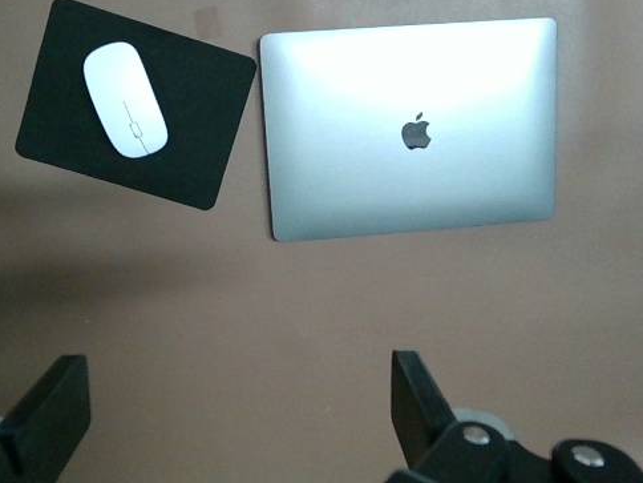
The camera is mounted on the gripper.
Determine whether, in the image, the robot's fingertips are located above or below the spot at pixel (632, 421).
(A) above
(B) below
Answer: A
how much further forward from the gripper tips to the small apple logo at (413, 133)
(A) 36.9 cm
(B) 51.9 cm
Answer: A
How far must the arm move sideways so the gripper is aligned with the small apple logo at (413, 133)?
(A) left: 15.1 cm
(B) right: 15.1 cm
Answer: B
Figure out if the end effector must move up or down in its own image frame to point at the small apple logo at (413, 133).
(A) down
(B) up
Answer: B
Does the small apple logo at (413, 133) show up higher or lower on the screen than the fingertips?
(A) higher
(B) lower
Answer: A
